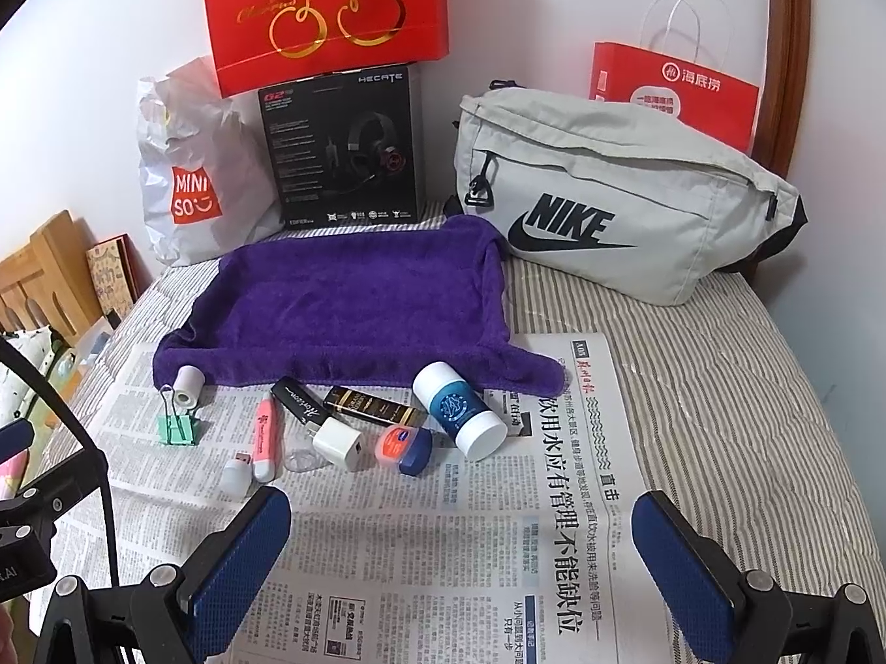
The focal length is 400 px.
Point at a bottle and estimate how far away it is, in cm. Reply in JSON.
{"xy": [477, 431], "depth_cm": 26.6}
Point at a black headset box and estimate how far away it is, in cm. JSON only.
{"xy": [343, 136], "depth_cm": 44.5}
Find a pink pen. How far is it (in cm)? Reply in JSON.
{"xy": [263, 457], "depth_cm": 27.5}
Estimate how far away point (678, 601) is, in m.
0.074
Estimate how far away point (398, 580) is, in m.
0.223
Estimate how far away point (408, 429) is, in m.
0.285
